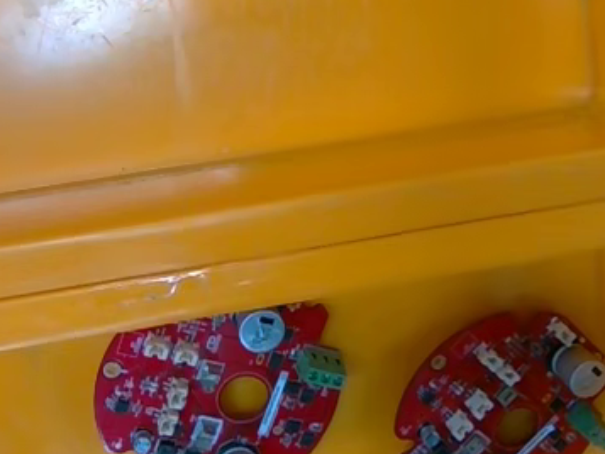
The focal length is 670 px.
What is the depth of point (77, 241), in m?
0.181
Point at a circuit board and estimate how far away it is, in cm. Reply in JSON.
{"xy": [455, 414], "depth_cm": 25.8}
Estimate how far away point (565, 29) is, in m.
0.252
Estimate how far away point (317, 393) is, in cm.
26.2
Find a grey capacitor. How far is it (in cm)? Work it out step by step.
Pixel: (578, 370)
Edges: (560, 349), (600, 390)
Apparent span = √((600 − 560)² + (390 − 349)²) = 57 px
True span ≈ 2.1 cm
Distance = focal length × true span / apparent span = 670 × 2.1 / 57 = 24.7 cm
